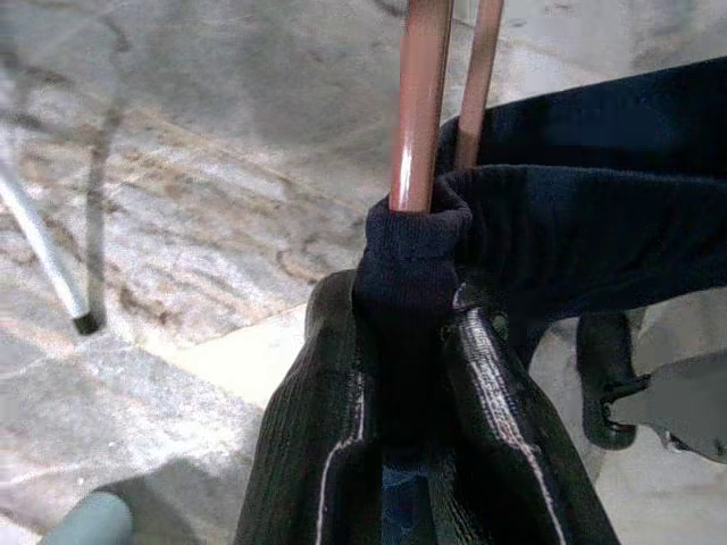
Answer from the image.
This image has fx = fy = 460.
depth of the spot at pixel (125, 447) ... 68 cm
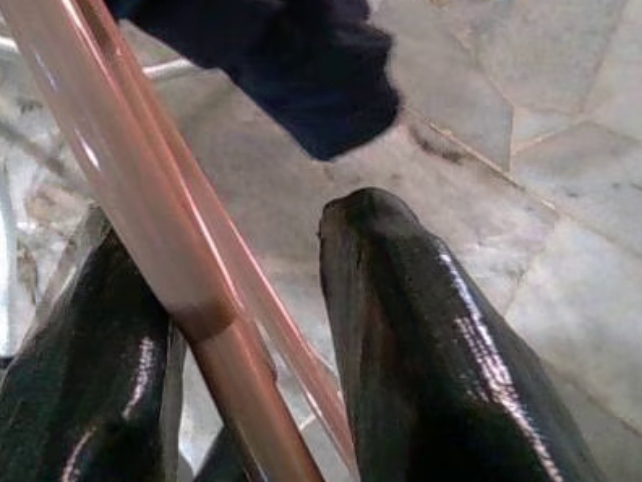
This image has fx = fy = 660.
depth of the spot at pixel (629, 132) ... 84 cm
